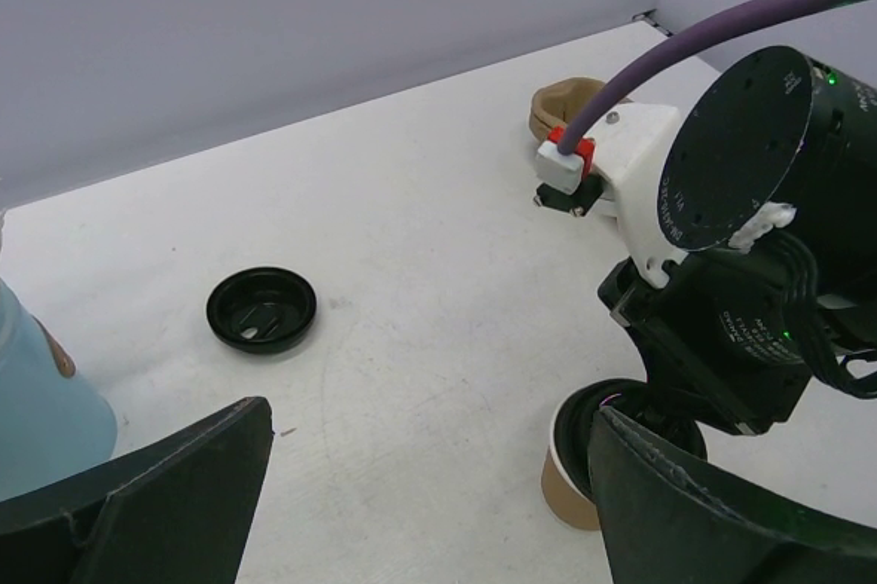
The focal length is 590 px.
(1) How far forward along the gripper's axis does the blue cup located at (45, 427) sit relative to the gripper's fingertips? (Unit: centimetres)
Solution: 10.5 cm
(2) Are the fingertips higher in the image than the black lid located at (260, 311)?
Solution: no
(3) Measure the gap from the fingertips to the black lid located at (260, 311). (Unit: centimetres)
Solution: 39.1 cm
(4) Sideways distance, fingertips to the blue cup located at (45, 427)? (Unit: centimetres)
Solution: 24.7 cm left
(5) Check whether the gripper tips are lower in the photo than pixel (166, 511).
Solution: no
